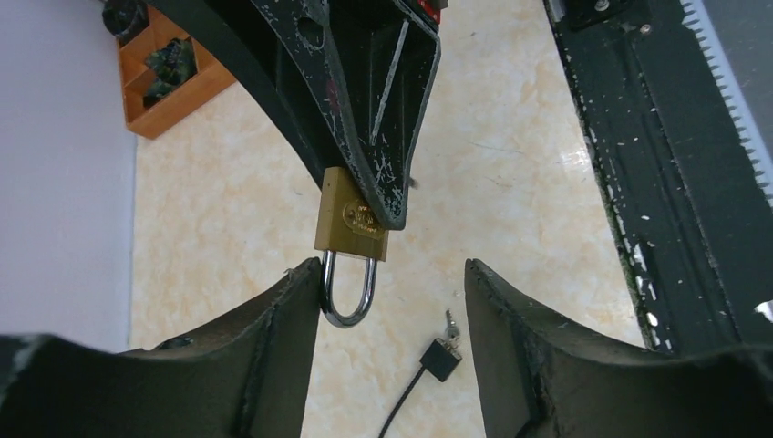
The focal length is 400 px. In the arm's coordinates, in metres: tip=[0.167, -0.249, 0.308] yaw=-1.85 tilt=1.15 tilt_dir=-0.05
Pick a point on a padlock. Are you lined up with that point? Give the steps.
Padlock: pixel (353, 234)
Where the gripper would land, going straight down: (521, 294)
Error right in the image: about -0.011 m
Error up in the image: about 0.012 m
Image right, in the arm's axes = (cos(yaw), sin(yaw)) = (cos(-1.85), sin(-1.85)) = (-0.276, -0.961)
Image up, in the arm's axes = (-sin(yaw), cos(yaw)) = (0.961, -0.276)
Move = error right * image right + error up * image up = -0.011 * (-0.276, -0.961) + 0.012 * (0.961, -0.276) = (0.015, 0.007) m
Goal = tip + move = (0.167, -0.249) + (0.015, 0.007) = (0.182, -0.242) m
Distance to move = sqrt(0.015^2 + 0.007^2) = 0.017 m
Lined up (within 0.02 m)? 0.017 < 0.02, so yes
